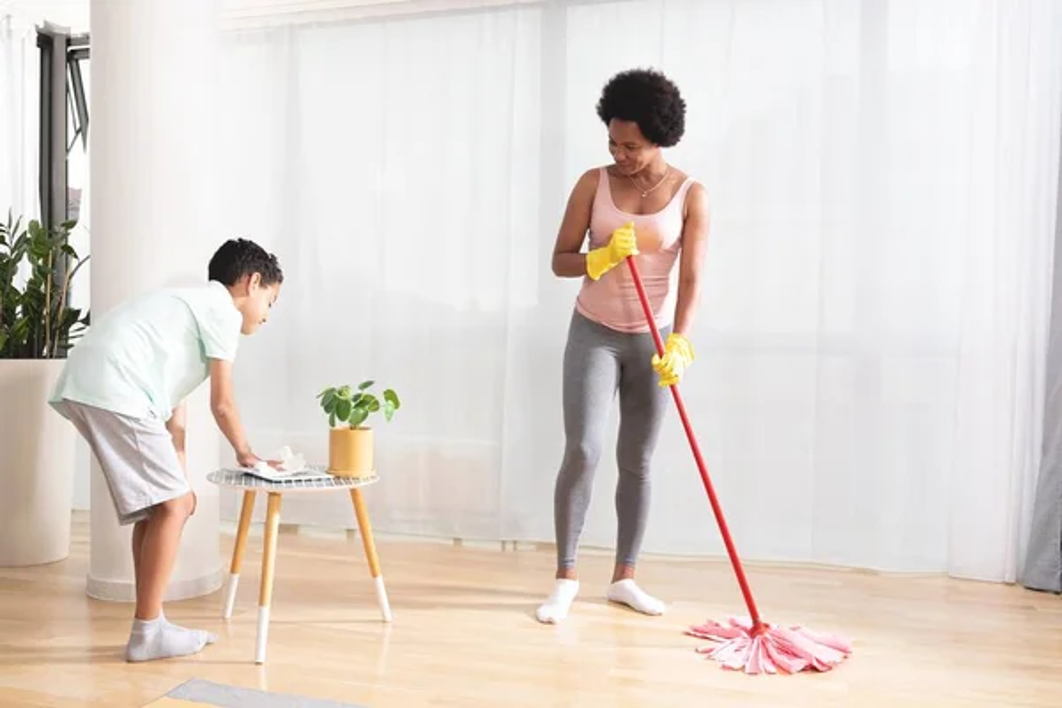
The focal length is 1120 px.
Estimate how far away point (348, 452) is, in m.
2.486
